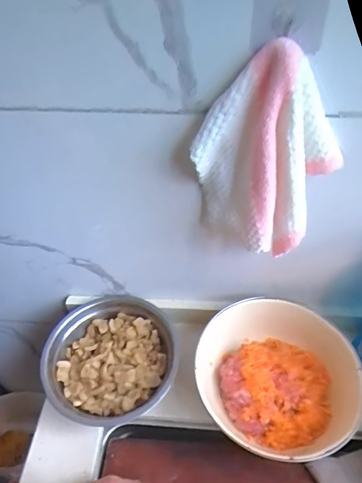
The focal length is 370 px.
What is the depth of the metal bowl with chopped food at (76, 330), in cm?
52.2
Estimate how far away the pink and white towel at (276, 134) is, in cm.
34.9
